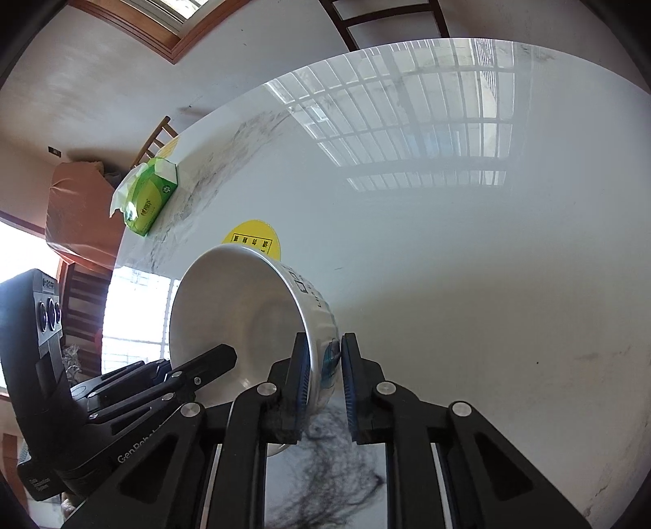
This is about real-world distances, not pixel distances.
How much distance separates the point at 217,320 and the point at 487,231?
18.3 cm

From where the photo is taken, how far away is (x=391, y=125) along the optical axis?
0.591 ft

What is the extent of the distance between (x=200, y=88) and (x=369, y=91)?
1.091 metres

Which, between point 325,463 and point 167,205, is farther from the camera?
point 167,205

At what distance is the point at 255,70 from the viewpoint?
72.1 centimetres

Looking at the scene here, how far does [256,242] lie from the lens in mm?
221

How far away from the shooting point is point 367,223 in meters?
0.171

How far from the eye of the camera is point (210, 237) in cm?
26.3

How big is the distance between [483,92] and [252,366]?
297mm

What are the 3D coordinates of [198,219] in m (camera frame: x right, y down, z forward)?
(-0.164, -0.073, 0.289)

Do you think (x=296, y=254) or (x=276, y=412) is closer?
(x=276, y=412)

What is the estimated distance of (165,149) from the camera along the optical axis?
50.7 cm

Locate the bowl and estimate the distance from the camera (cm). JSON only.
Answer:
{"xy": [240, 309], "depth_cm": 15.9}

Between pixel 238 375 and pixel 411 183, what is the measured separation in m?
0.184

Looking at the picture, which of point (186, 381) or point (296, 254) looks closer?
point (186, 381)

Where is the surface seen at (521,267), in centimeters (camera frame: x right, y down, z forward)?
(11.5, -0.5, 11.4)

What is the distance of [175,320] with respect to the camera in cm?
13.8

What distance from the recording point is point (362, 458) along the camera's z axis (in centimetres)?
13.1
